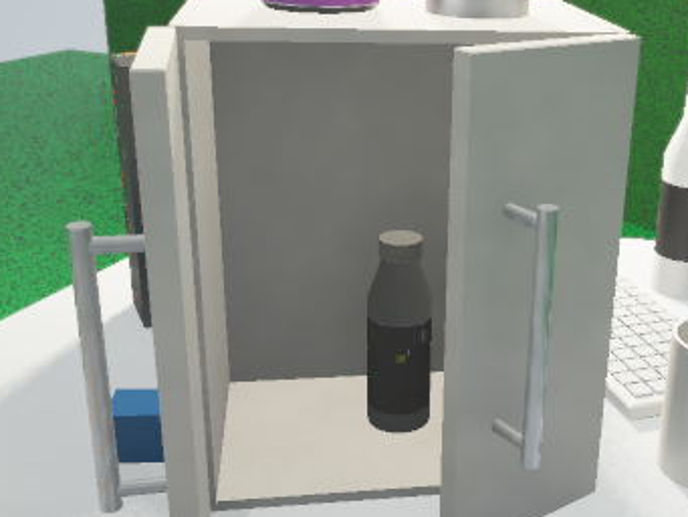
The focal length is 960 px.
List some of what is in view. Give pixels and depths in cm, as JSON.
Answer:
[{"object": "block", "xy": [138, 425], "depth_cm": 67.0}]

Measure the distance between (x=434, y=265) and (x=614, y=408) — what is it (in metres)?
0.179

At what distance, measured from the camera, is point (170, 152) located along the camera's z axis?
1.365ft

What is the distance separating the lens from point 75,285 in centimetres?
45.9

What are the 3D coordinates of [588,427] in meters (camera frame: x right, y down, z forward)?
(0.155, 0.107, 0.597)

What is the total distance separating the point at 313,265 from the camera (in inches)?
28.98

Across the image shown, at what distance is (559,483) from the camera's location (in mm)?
599

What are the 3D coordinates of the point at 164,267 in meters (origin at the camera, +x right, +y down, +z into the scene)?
(-0.077, 0.004, 0.434)

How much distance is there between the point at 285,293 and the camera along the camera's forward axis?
0.743 meters

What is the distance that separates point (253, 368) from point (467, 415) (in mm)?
269

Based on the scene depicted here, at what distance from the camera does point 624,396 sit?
716 millimetres

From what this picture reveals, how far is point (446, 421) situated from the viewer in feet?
1.773

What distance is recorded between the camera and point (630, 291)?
2.940ft
